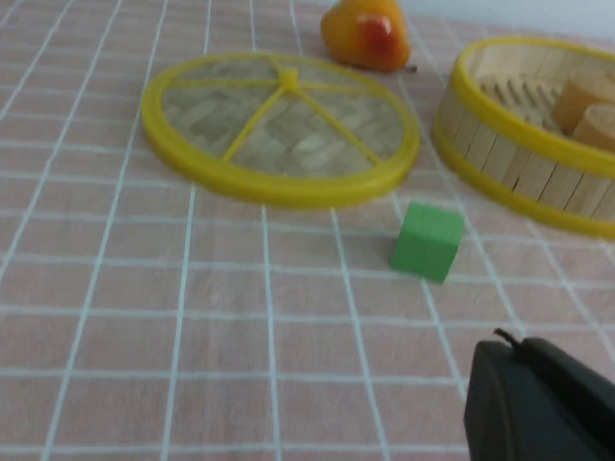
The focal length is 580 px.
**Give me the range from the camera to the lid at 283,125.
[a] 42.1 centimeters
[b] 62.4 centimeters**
a

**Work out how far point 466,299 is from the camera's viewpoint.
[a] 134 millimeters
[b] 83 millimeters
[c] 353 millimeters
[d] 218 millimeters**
c

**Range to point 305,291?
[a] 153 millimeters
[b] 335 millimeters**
b

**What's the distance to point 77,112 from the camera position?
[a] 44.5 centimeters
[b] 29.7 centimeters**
a

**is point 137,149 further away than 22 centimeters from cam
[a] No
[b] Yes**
b

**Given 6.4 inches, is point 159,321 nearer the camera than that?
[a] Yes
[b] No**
b

